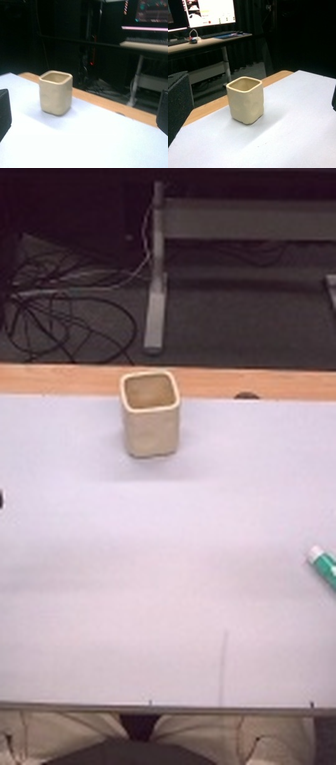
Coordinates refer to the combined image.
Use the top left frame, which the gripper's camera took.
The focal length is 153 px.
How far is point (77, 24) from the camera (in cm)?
181.3
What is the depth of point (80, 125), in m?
0.418
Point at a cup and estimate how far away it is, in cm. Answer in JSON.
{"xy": [55, 92], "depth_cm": 41.2}
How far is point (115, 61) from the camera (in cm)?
188.5
